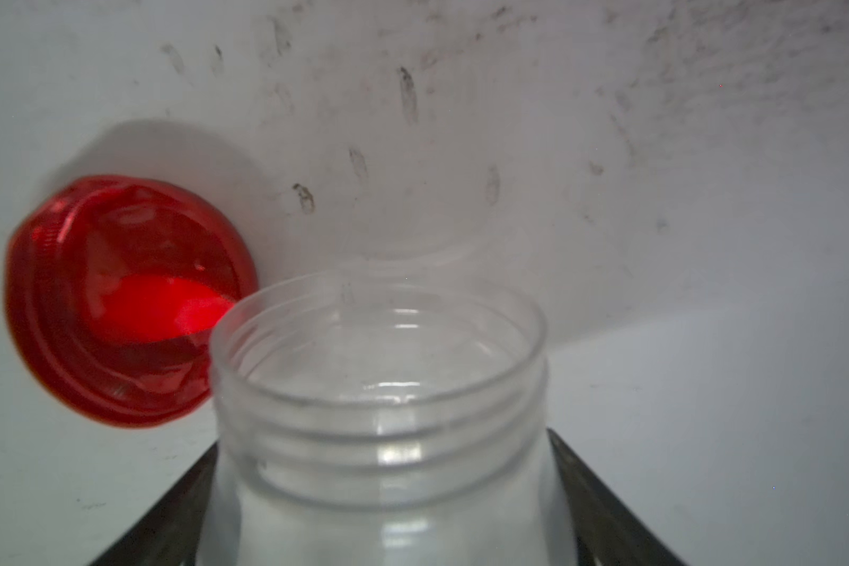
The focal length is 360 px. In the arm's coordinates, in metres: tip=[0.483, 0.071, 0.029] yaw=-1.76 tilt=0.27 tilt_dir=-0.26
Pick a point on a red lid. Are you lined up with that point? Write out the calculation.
Red lid: pixel (129, 266)
Where the gripper would land: (390, 398)
Error right in the picture ≈ -0.075 m
Error up in the picture ≈ 0.043 m
Picture right, in the arm's axes = (cos(yaw), sin(yaw)) = (cos(-1.76), sin(-1.76)) = (-0.188, -0.982)
Picture up, in the arm's axes = (-sin(yaw), cos(yaw)) = (0.982, -0.188)
Move = error right × picture right + error up × picture up = -0.075 × (-0.188, -0.982) + 0.043 × (0.982, -0.188) = (0.056, 0.066) m
Target = tip + move = (0.483, 0.071) + (0.056, 0.066) = (0.539, 0.137) m
Distance to move = √(0.056² + 0.066²) = 0.087 m
Lined up (within 0.02 m)? 0.087 ≥ 0.02, so no
